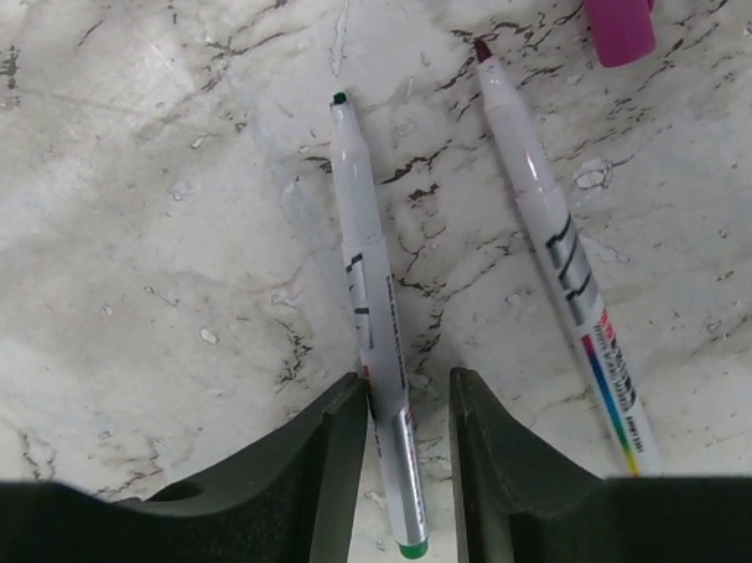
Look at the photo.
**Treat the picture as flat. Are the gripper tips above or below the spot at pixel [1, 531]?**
above

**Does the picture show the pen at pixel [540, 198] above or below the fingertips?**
above

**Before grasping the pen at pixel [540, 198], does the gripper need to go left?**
no

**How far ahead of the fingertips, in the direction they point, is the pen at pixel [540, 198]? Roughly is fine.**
2 cm

